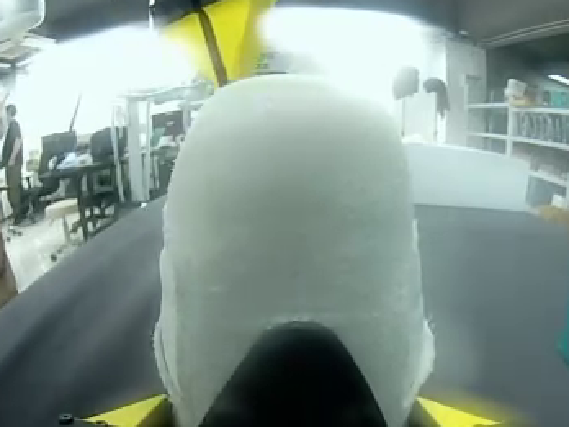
straight-line distance the spot at (94,79) to the spot at (265,188) (m): 4.91
depth reading for the spot at (49,378) (m): 0.14
d(the heel collar @ (288,197), the spot at (507,95)) (m): 4.68
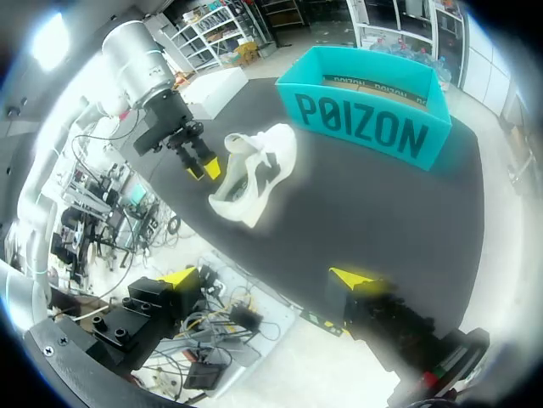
straight-line distance the shoe @ (255,174) to the spot at (211,291) (m): 1.00
depth reading for the shoe @ (255,174) (m): 0.37
d(the spot at (312,93), the shoebox @ (373,127)) (m): 0.15
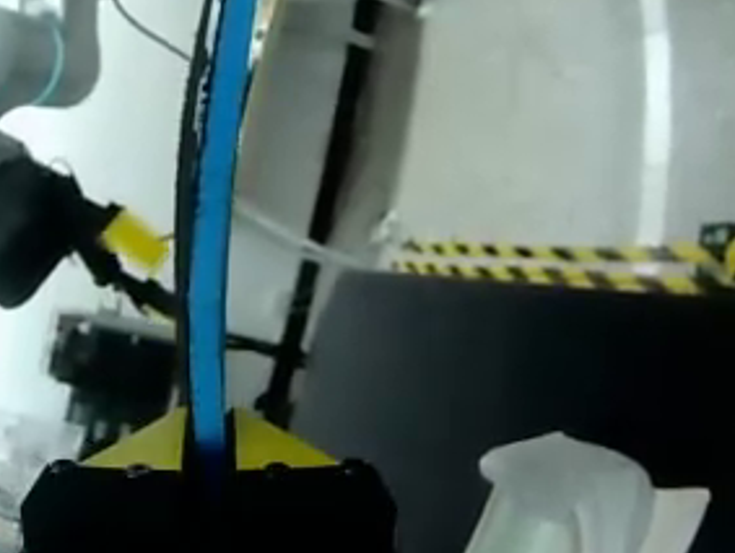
straight-line distance the spot at (284,105) to the spot at (89,42) (m): 2.70
depth reading for the spot at (146,403) (m): 2.49
d(the spot at (401,299), the spot at (120,175)) (m): 2.57
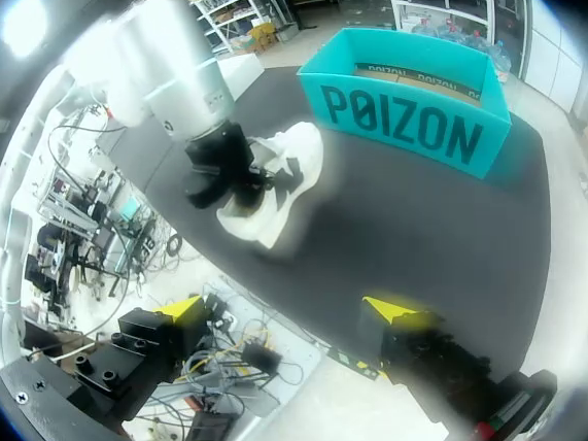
straight-line distance the shoebox @ (416,116) to the shoe @ (283,178) (m): 0.27
depth reading for the spot at (298,178) (m): 0.41
d(the spot at (199,66), the spot at (106,276)) (m): 2.97
